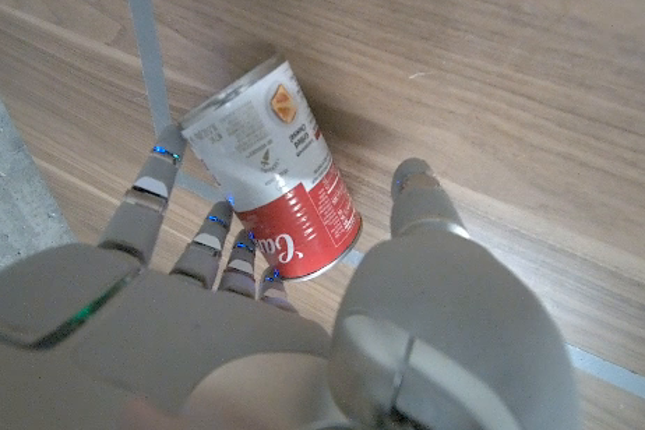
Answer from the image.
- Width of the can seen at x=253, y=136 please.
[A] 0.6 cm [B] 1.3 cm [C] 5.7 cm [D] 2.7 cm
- C
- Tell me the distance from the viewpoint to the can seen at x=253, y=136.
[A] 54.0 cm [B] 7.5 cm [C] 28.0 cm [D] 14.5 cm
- D
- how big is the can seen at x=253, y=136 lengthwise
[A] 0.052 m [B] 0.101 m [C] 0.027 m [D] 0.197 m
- B
